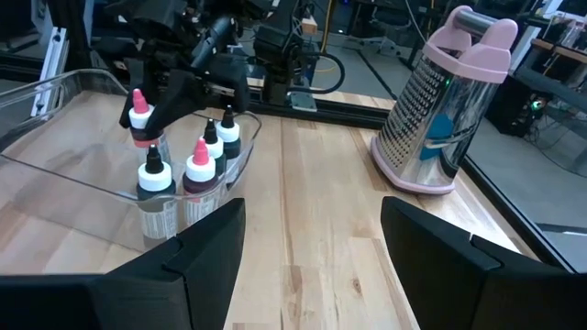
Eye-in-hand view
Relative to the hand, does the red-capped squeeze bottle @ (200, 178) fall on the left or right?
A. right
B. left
B.

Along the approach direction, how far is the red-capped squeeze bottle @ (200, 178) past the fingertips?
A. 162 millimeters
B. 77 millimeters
A.

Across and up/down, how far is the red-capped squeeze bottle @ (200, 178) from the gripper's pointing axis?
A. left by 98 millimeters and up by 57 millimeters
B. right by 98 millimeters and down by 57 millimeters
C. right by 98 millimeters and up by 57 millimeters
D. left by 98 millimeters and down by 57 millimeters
D.

